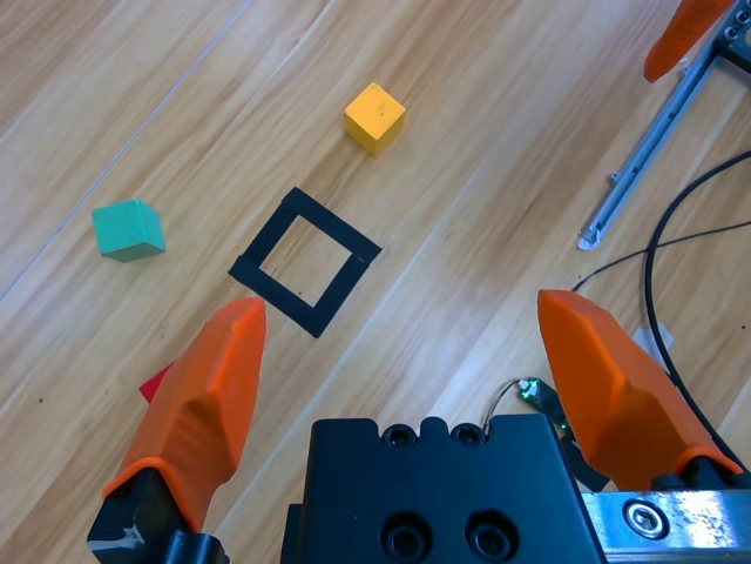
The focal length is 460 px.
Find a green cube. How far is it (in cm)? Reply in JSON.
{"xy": [127, 229], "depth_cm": 38.7}
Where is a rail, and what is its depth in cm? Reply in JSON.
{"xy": [657, 129], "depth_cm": 44.4}
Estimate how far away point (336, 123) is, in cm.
44.5
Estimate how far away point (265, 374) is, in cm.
41.4
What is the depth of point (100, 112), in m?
0.442
